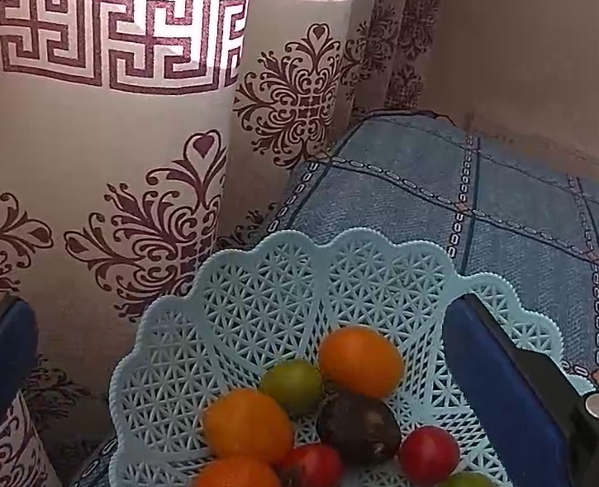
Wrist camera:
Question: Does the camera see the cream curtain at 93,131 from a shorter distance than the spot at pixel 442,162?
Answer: yes

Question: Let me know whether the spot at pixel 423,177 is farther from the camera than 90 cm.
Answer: no

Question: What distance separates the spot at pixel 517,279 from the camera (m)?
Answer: Depth: 0.349 m.

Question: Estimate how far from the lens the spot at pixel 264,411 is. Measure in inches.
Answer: It's roughly 8.2 in from the lens.

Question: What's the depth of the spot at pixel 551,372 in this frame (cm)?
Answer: Looks like 9.1 cm.

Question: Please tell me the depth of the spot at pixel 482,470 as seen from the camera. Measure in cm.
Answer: About 23.0 cm.

